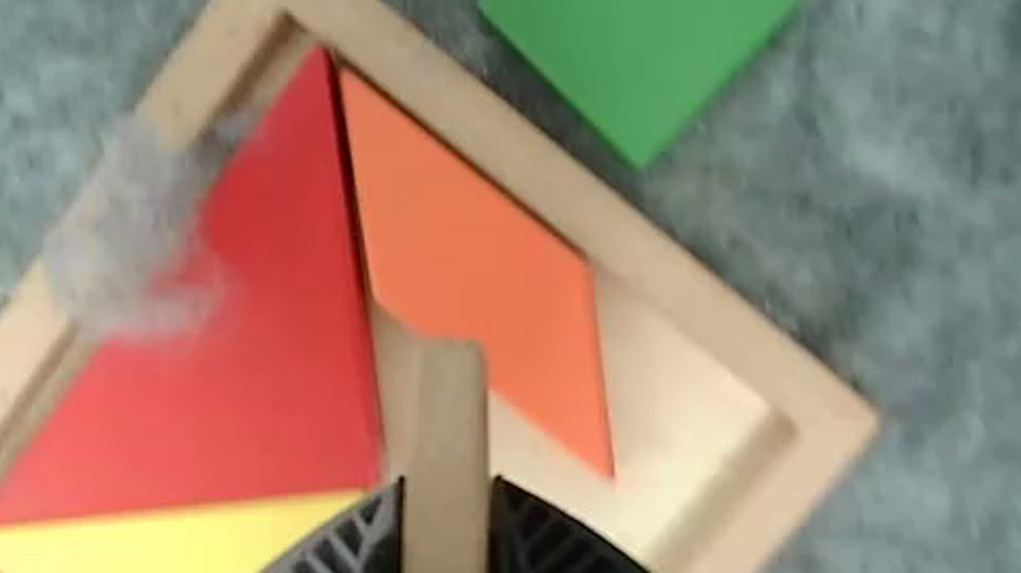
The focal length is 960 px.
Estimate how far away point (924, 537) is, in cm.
15.7
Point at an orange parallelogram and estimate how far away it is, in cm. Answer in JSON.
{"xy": [487, 271], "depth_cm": 14.5}
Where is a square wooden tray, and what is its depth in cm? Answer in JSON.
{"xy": [783, 393], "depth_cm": 14.7}
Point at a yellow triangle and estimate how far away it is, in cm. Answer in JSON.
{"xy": [167, 569], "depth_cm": 15.7}
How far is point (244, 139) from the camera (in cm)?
14.8
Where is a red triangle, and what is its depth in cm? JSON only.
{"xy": [252, 358], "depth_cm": 14.9}
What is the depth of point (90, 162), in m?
0.155
